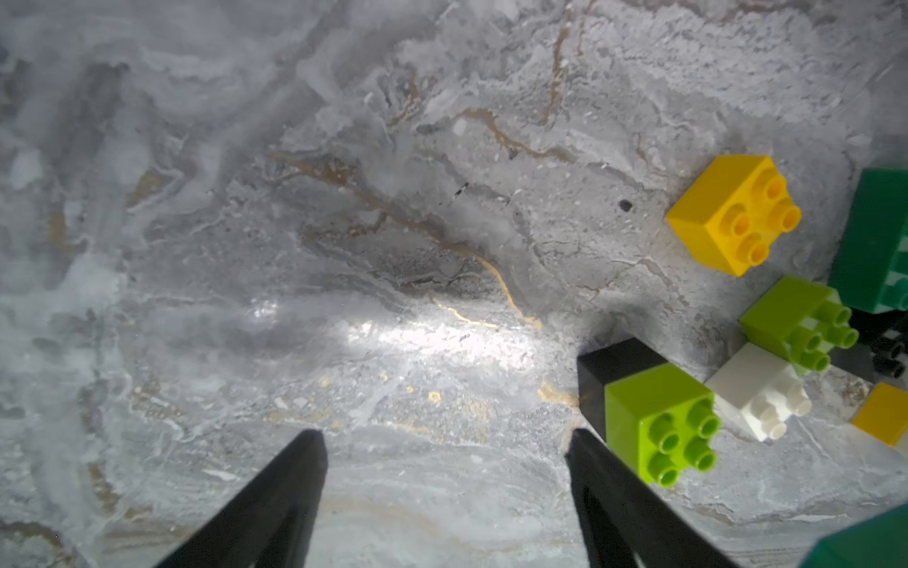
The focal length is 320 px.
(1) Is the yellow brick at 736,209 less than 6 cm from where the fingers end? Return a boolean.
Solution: False
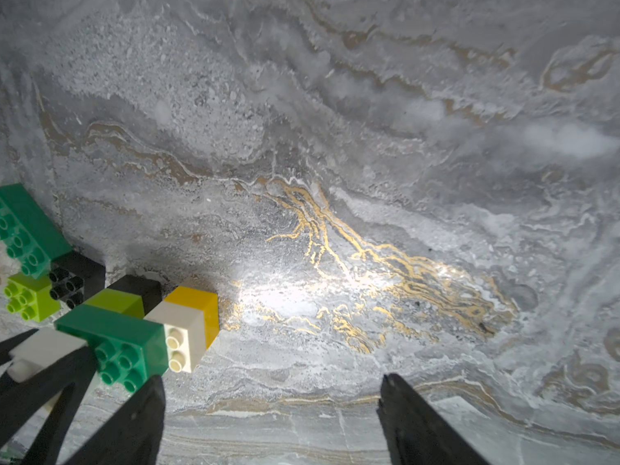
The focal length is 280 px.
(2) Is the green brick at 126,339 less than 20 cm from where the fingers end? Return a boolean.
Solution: True
